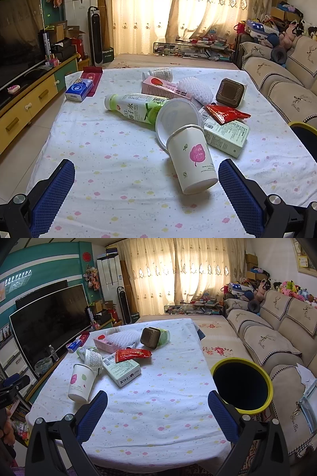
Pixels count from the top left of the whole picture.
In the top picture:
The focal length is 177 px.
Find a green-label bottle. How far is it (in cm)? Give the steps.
Pixel: (137, 107)
Edge pixels: (131, 119), (138, 93)
Size in the image = √((138 − 131)² + (119 − 93)²) = 27 px
Physical size ≈ 5.8 cm
Distance = focal length × physical size ÷ size in the image = 177 × 5.8 ÷ 27 = 38.0 cm
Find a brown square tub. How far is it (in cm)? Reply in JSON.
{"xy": [230, 92], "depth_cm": 42.2}
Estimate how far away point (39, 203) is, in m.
0.064
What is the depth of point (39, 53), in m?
1.728
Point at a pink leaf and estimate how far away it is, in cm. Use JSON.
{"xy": [197, 153], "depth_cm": 23.0}
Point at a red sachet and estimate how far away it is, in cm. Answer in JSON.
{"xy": [225, 114], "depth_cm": 34.6}
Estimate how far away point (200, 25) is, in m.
2.591
